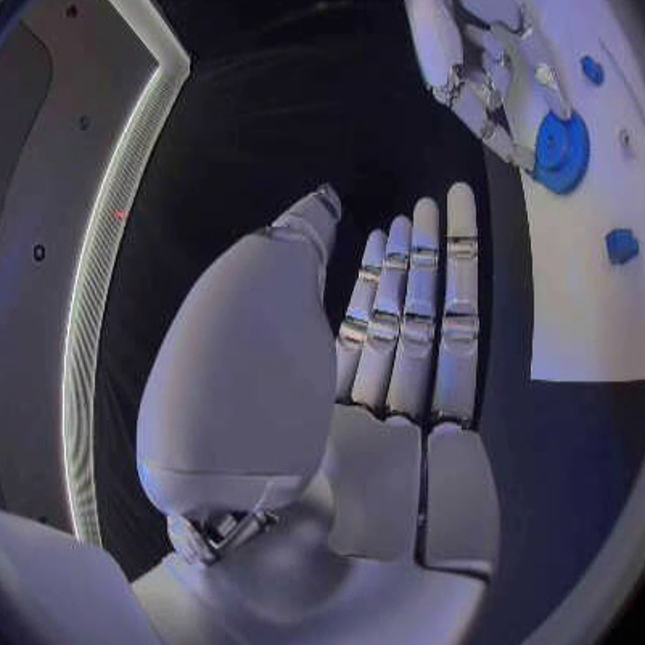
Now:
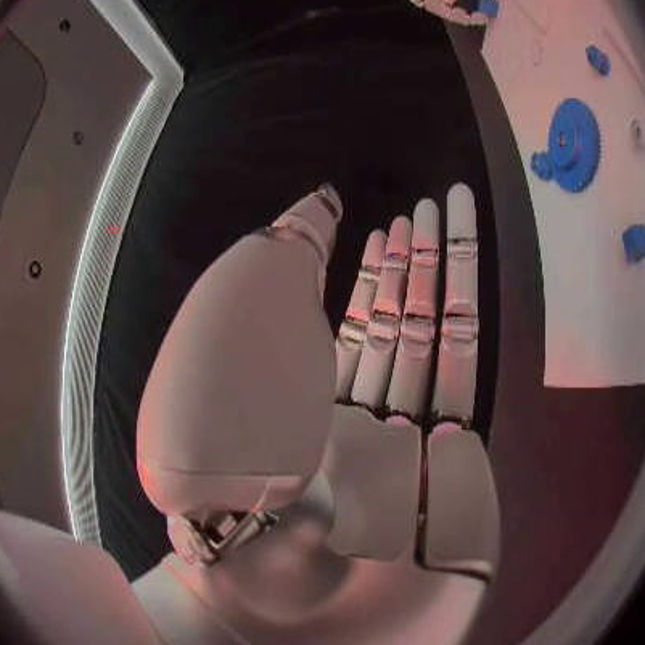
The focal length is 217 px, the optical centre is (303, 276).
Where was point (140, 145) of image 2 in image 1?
[145, 132]
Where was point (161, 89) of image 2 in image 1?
[167, 75]
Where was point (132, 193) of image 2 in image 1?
[136, 179]
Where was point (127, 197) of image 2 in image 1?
[131, 182]
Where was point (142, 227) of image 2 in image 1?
[146, 213]
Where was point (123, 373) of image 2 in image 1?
[124, 357]
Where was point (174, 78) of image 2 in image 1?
[180, 64]
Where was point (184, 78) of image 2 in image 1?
[190, 65]
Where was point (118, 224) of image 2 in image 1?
[121, 209]
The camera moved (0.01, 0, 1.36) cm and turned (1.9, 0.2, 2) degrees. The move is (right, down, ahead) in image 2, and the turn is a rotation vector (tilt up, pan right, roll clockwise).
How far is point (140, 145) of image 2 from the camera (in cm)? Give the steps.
Match in image 1: (145, 132)
Lens distortion: too large to triangulate
Depth by eye ≈ 99.6 cm
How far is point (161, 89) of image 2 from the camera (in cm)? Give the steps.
Match in image 1: (167, 75)
Lens distortion: too large to triangulate
Depth by eye ≈ 105.6 cm
